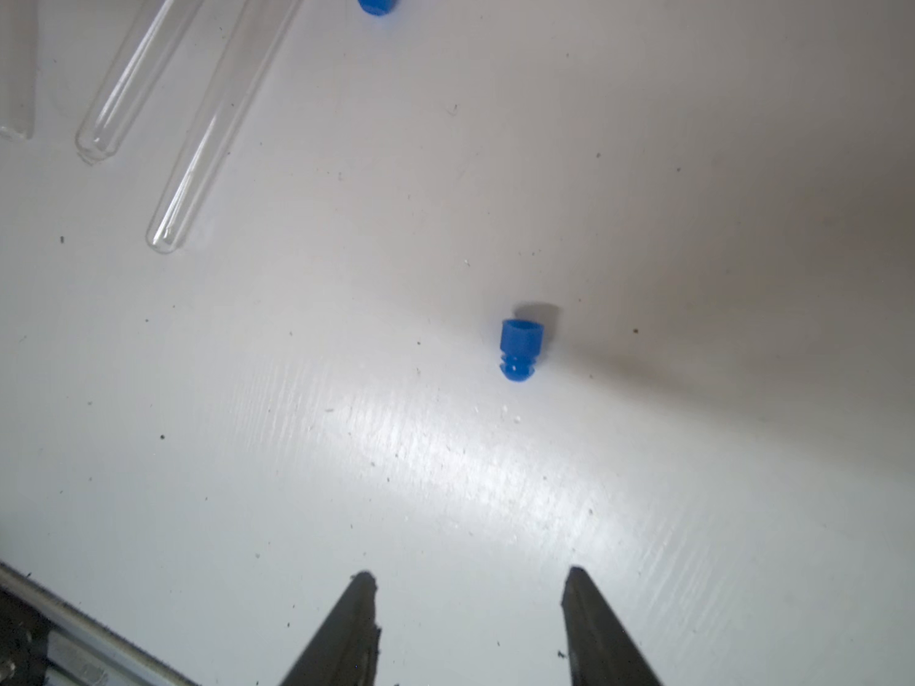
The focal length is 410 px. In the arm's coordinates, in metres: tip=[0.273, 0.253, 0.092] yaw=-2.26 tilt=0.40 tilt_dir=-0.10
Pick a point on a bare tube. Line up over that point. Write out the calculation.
Bare tube: pixel (211, 142)
Where the gripper would land: (507, 460)
Gap right in the image ≈ -0.137 m
Gap up in the image ≈ 0.128 m
Image right, in the arm's axes = (cos(yaw), sin(yaw)) = (cos(-2.26), sin(-2.26)) = (-0.636, -0.772)
Image up, in the arm's axes = (-sin(yaw), cos(yaw)) = (0.772, -0.636)
Move = gap right * image right + gap up * image up = -0.137 * (-0.636, -0.772) + 0.128 * (0.772, -0.636) = (0.186, 0.024) m
New position = tip + move = (0.273, 0.253) + (0.186, 0.024) = (0.459, 0.277) m
Distance to move = sqrt(0.186^2 + 0.024^2) = 0.188 m
Already lined up (within 0.02 m)? 0.188 >= 0.02, so no
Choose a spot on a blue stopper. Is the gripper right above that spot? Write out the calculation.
Blue stopper: pixel (522, 334)
Where the gripper would land: (507, 460)
Gap right in the image ≈ 0.006 m
Gap up in the image ≈ 0.051 m
Image right, in the arm's axes = (cos(yaw), sin(yaw)) = (cos(-2.26), sin(-2.26)) = (-0.636, -0.772)
Image up, in the arm's axes = (-sin(yaw), cos(yaw)) = (0.772, -0.636)
Move = gap right * image right + gap up * image up = 0.006 * (-0.636, -0.772) + 0.051 * (0.772, -0.636) = (0.036, -0.037) m
New position = tip + move = (0.273, 0.253) + (0.036, -0.037) = (0.309, 0.216) m
Distance to move = sqrt(0.036^2 + (-0.037)^2) = 0.052 m
Lined up (within 0.02 m)? 0.052 >= 0.02, so no
